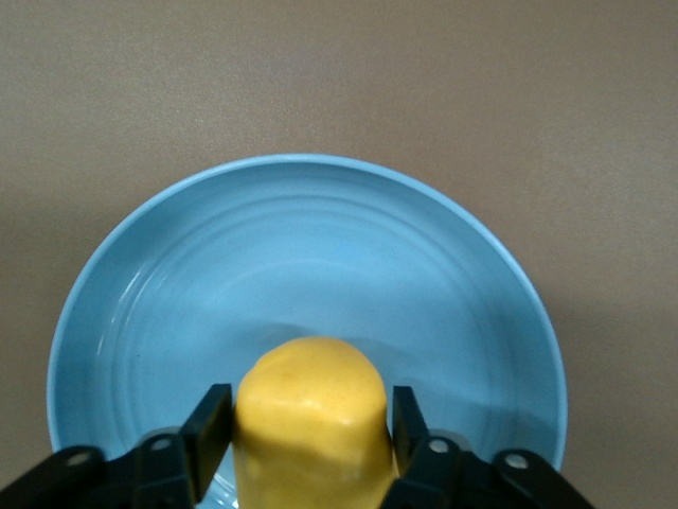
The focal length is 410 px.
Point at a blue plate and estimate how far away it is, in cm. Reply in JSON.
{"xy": [265, 251], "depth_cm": 16.8}
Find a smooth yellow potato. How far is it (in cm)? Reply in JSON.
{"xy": [311, 440], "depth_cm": 12.9}
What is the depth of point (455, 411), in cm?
17.1
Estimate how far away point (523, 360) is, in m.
0.158
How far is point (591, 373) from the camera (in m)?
0.176
